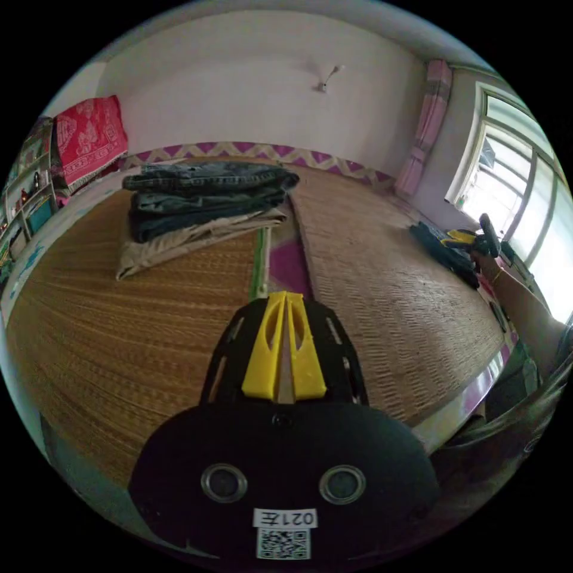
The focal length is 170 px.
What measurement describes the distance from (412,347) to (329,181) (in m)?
1.35

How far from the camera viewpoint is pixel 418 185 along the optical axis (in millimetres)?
1440

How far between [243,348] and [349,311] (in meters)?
0.29

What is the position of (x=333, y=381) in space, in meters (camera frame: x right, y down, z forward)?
(0.019, 0.038, 0.065)

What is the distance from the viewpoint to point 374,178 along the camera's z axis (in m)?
1.75

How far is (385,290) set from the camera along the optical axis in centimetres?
39.6

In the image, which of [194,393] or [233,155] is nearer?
[194,393]

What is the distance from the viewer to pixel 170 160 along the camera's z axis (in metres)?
1.31

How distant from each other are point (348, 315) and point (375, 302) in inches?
3.67

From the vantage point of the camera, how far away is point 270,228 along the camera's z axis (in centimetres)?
47.4

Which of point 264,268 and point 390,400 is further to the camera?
point 264,268

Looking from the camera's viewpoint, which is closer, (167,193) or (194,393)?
(194,393)

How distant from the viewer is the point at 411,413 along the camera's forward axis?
0.662ft

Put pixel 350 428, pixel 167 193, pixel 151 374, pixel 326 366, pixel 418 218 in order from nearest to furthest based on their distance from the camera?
pixel 350 428, pixel 326 366, pixel 151 374, pixel 167 193, pixel 418 218

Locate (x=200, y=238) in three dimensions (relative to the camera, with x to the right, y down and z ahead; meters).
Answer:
(-0.202, -0.121, 0.346)

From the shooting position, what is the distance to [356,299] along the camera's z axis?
353mm

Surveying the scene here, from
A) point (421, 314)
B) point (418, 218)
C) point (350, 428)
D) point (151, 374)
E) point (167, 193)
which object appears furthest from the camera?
point (418, 218)

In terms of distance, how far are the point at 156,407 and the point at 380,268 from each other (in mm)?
585

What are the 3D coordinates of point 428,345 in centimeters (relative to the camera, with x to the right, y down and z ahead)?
(32.7, 12.6, 30.6)

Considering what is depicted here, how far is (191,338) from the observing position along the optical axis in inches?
8.76

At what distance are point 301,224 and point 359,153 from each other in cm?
191.7

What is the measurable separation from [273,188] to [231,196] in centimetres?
10.7

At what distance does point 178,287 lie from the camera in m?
0.27
